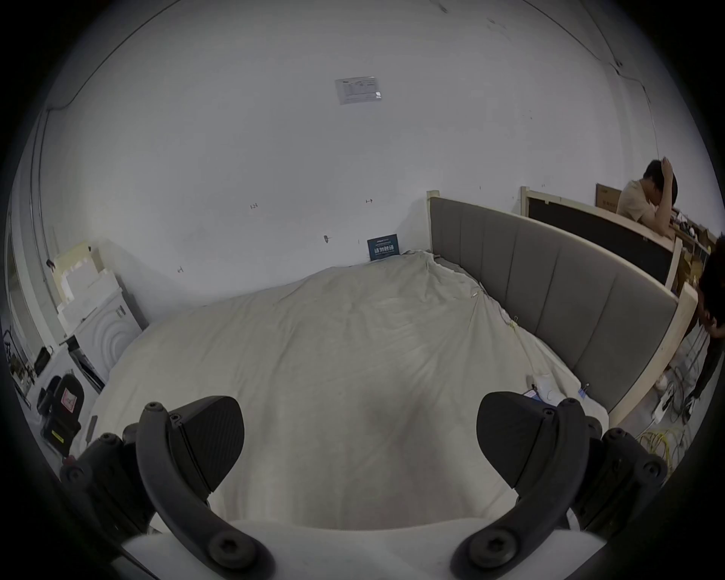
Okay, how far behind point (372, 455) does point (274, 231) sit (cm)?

72.7 cm.

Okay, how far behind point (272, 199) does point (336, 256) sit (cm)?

20.7 cm.

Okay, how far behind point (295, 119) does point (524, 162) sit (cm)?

25.8 cm.

